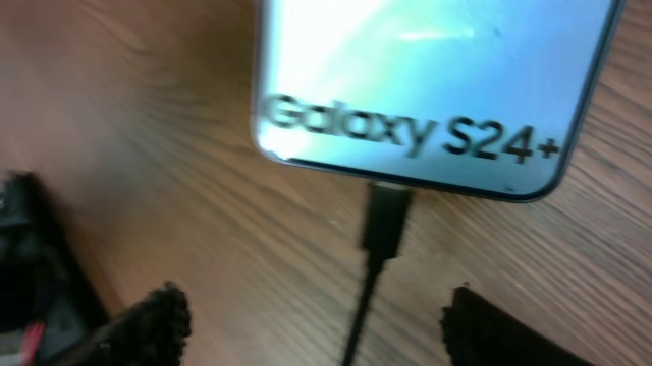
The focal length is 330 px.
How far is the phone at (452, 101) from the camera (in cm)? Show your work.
Real span: about 7.3 cm
Edges: (253, 101), (589, 101)
Span in pixels = 589 - 253 = 336 px
Depth = focal length * real span / span in pixels = 330 * 7.3 / 336 = 7.2 cm
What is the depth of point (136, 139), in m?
0.313
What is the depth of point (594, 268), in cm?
16.4
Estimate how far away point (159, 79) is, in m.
0.311
